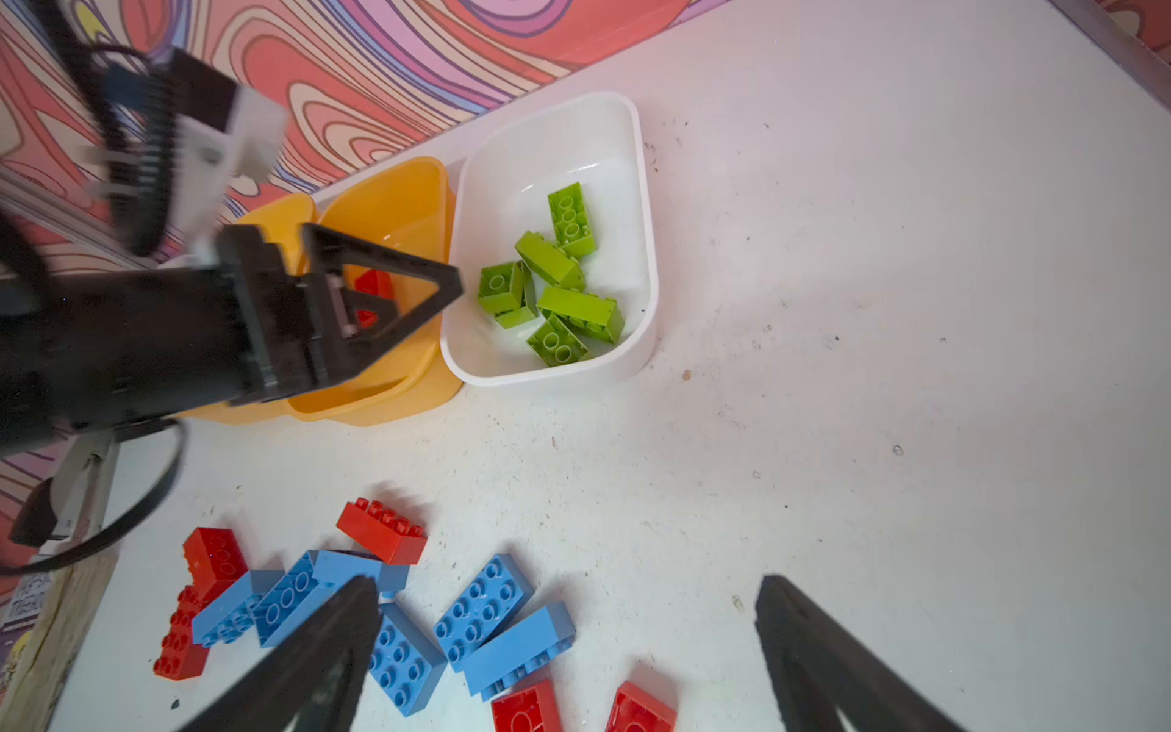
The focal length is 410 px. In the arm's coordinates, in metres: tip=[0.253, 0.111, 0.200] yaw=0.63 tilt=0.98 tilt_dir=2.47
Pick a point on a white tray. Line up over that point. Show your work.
White tray: pixel (627, 190)
Where the gripper would land: (672, 587)
Gap right in the picture ≈ -0.002 m
Gap up in the picture ≈ 0.307 m
Picture right, in the arm's axes = (cos(yaw), sin(yaw)) = (cos(0.63), sin(0.63)) = (0.808, 0.589)
Picture up, in the arm's axes = (-sin(yaw), cos(yaw)) = (-0.589, 0.808)
Move = gap right × picture right + gap up × picture up = -0.002 × (0.808, 0.589) + 0.307 × (-0.589, 0.808) = (-0.182, 0.247) m
Target = tip + move = (0.253, 0.111) + (-0.182, 0.247) = (0.071, 0.358) m
Distance to move = √((-0.182)² + 0.247²) = 0.307 m
Lined up before moving (within 0.02 m)? 0.307 ≥ 0.02, so no
